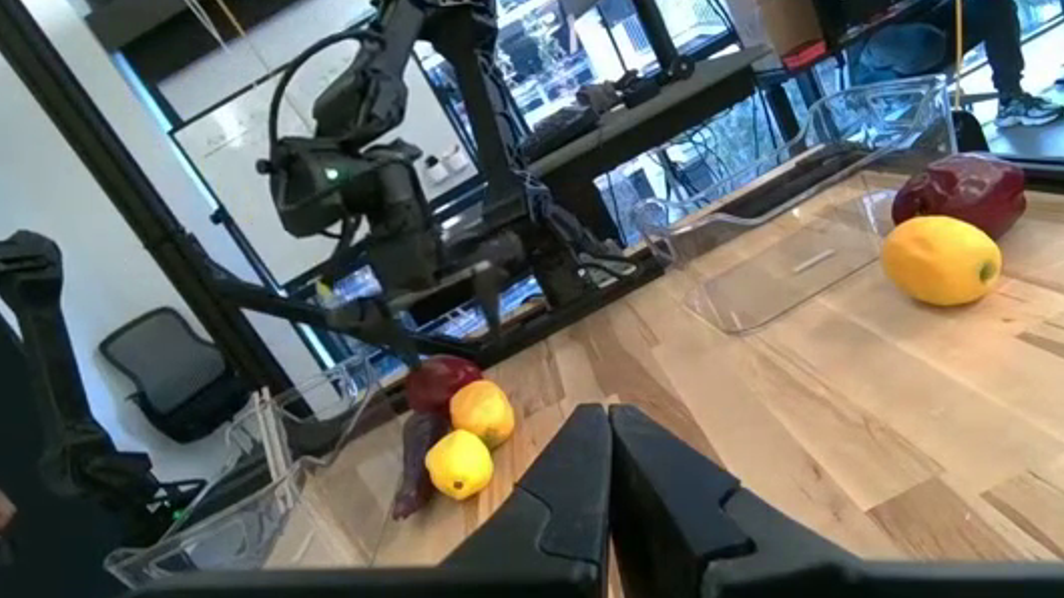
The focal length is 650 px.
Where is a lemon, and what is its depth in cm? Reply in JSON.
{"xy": [940, 257], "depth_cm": 41.2}
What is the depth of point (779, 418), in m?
0.414
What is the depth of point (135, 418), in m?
3.190
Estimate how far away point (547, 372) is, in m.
0.675
